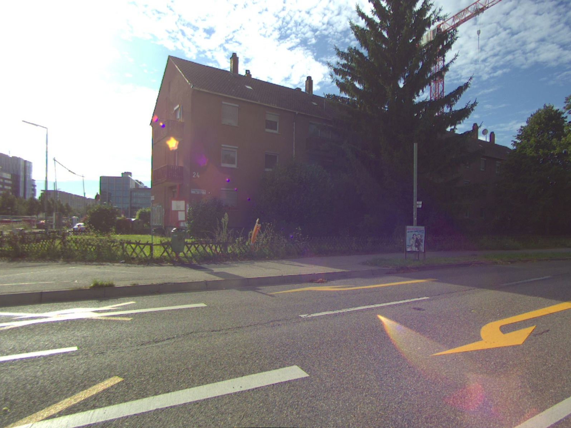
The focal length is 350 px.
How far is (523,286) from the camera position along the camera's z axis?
8.02m

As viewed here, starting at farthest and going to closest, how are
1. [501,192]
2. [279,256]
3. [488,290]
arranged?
[501,192] → [279,256] → [488,290]

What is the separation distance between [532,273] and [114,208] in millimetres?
21233

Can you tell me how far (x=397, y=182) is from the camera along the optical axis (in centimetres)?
1973

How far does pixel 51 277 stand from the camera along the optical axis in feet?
23.0

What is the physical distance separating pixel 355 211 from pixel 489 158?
30.0 metres

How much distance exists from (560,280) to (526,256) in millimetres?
6426

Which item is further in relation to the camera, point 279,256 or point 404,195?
point 404,195

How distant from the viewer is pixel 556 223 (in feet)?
113

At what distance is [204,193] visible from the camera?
885 inches

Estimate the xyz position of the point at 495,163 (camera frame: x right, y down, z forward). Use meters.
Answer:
(26.46, -6.12, 45.46)

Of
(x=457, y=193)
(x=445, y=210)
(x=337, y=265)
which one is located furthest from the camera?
(x=457, y=193)

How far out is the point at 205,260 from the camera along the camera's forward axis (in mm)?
10417

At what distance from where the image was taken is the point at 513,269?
1064cm

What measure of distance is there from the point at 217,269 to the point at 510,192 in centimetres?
3660

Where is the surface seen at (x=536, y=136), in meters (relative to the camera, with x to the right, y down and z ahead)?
(24.19, -7.16, 34.97)

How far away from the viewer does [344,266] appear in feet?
32.6

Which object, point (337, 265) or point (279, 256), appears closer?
point (337, 265)

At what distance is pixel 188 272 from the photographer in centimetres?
809

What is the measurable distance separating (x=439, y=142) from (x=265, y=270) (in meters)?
17.5

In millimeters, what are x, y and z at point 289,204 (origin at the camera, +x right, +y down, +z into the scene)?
(246, -537, 20021)

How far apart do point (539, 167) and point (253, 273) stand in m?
38.8

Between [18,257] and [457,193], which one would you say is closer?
[18,257]
